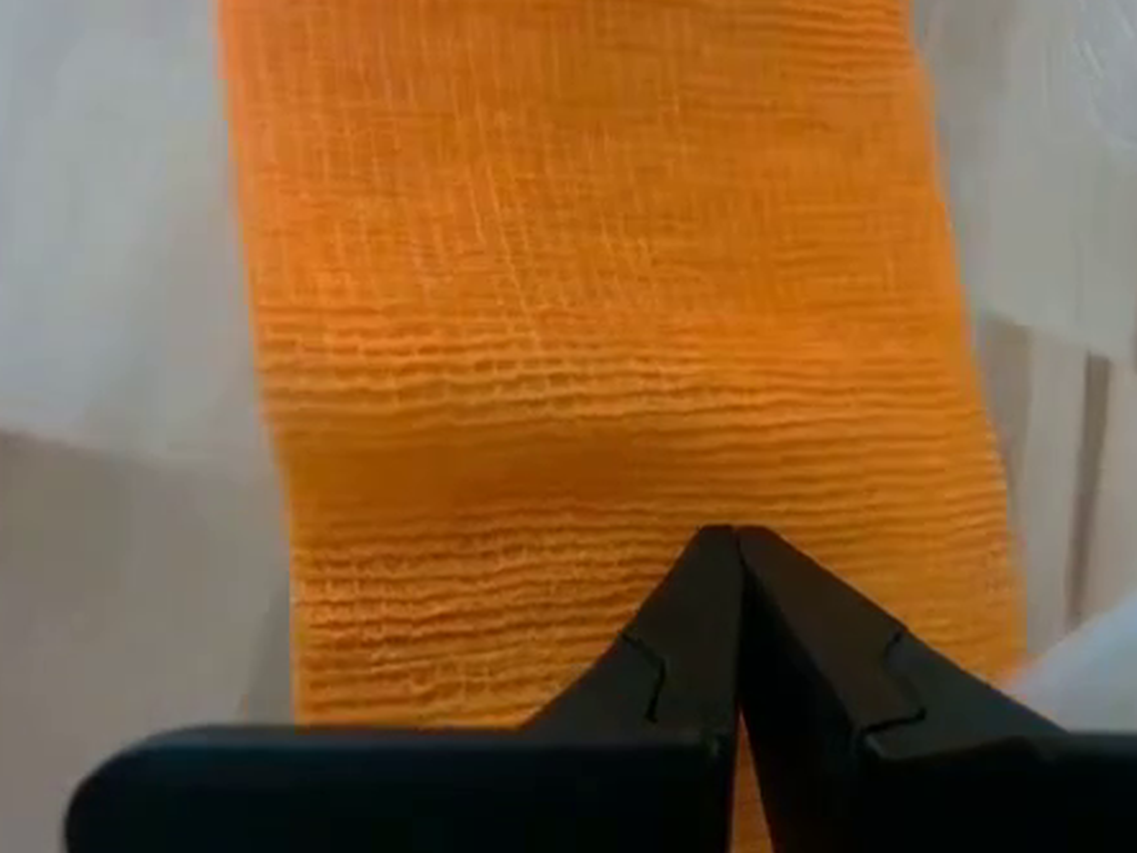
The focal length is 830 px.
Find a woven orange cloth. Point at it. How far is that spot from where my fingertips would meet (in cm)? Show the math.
Where the fingertips would meet: at (740, 569), depth ≈ 11.0 cm
Woven orange cloth: at (610, 324), depth ≈ 9.9 cm
Forward = object depth - fingertip depth = 9.9 - 11.0 = -1.1 cm
Right of the fingertips ≈ -1.6 cm
Down from the fingertips ≈ -3.1 cm
Distance = √(forward² + right² + down²) = √((-1.1)² + (-1.6)² + (-3.1)²) = 3.7 cm
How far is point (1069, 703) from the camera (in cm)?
11.4
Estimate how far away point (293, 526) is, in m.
0.085
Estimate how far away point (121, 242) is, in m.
0.081
